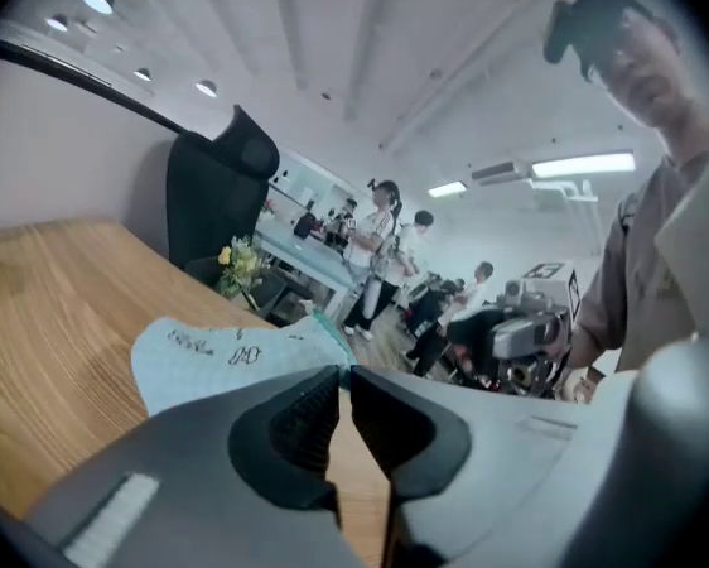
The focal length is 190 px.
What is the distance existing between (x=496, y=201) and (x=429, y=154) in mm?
1789

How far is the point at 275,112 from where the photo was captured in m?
3.583

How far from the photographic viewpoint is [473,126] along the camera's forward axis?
2208 mm

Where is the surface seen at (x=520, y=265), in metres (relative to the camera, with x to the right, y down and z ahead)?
(3.212, -0.318, 3.031)

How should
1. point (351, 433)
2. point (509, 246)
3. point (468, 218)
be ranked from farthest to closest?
point (468, 218), point (509, 246), point (351, 433)

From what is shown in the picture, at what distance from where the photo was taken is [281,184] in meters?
4.568

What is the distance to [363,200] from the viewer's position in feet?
16.064

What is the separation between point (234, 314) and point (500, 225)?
5169 millimetres

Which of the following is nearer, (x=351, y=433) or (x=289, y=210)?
(x=351, y=433)

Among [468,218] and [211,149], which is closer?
[211,149]

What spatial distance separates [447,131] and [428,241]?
10.352ft

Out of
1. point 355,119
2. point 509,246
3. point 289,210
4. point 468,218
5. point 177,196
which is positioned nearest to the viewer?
point 177,196

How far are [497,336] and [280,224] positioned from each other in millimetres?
1707

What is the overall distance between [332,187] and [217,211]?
4.894m

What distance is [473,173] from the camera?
2.495 m

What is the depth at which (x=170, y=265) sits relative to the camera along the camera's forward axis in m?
0.280

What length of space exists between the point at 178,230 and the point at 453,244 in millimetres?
5704

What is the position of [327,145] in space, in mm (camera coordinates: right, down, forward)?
(-668, -3549, 4161)

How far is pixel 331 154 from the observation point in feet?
13.996

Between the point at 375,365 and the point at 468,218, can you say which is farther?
the point at 468,218

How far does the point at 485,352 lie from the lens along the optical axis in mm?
204

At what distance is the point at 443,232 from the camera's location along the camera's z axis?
5367mm

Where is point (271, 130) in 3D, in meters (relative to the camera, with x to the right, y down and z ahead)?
(-2.098, -3.948, 3.783)
